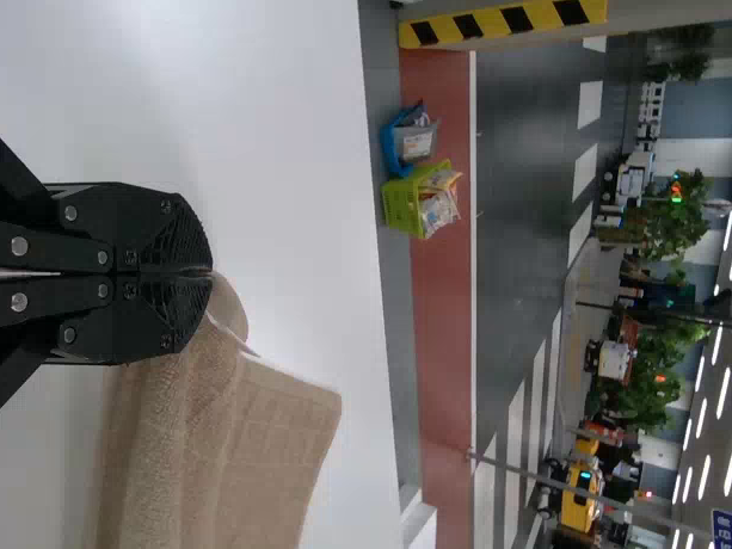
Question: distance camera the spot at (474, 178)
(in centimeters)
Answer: 298.6 centimeters

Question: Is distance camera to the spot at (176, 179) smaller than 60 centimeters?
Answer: Yep

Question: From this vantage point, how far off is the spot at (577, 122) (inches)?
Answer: 225.1 inches

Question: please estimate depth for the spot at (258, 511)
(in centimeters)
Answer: 35.3 centimeters

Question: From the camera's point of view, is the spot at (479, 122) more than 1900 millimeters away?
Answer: Yep

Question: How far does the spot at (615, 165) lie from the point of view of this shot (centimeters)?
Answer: 952.7 centimeters

